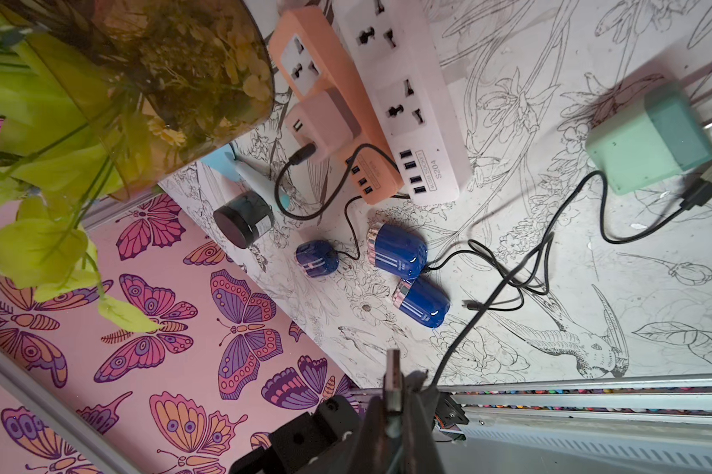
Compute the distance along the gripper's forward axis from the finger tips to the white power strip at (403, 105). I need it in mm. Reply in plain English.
The white power strip at (403, 105): 177 millimetres.
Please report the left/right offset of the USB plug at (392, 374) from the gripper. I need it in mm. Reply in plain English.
Something like 1 millimetre left.
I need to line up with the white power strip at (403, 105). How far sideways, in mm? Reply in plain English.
For the white power strip at (403, 105): 6 millimetres right.
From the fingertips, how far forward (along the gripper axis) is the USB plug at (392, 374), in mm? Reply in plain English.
15 millimetres in the pointing direction.
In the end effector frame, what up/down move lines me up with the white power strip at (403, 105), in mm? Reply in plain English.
79 millimetres up in the wrist view.
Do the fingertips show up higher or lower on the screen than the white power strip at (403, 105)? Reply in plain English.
In the image, the fingertips appear lower than the white power strip at (403, 105).
